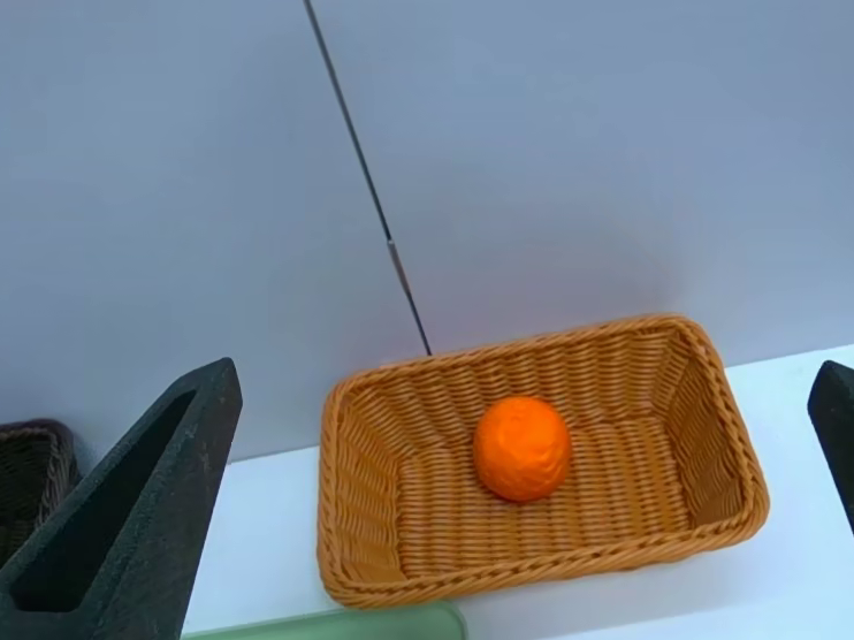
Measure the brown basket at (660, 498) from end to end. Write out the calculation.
True size ≈ 29.8 cm
Edge pixels: (319, 504), (742, 422)
Size in pixels = √((742 − 319)² + (504 − 422)²) = 431 px
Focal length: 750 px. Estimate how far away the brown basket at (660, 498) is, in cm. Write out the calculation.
Depth = focal length × true size / size in pixels = 750 × 29.8 / 431 = 51.9 cm
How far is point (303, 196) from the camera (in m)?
0.469
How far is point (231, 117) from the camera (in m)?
0.423
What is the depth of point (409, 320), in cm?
56.7
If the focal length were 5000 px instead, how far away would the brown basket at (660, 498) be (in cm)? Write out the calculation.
Depth = focal length × true size / size in pixels = 5000 × 29.8 / 431 = 345.7 cm
